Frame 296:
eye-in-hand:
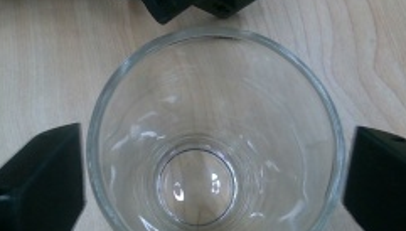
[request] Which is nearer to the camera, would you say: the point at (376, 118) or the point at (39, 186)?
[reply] the point at (39, 186)
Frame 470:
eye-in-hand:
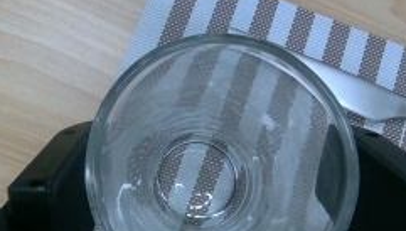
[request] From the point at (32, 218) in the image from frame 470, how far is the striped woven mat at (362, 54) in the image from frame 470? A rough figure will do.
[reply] 20 cm
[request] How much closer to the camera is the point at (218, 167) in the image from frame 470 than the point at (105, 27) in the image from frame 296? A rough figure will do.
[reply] 3 cm
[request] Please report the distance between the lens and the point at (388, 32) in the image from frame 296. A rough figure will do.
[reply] 23 cm
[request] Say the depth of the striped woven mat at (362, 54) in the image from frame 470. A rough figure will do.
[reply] 22 cm
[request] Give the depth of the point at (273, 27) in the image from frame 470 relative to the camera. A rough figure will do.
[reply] 22 cm
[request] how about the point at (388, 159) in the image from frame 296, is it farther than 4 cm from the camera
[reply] yes
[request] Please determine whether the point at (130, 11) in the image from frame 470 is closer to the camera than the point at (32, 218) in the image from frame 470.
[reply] no
